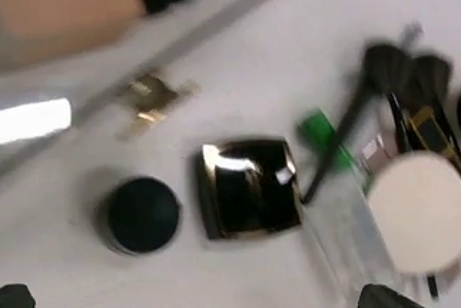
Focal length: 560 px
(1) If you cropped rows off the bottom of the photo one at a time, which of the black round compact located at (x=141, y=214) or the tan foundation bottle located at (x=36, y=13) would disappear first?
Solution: the black round compact
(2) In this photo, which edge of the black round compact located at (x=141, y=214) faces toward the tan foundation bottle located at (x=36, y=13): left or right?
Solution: left
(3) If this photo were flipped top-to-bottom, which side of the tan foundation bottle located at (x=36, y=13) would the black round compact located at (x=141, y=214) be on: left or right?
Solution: right
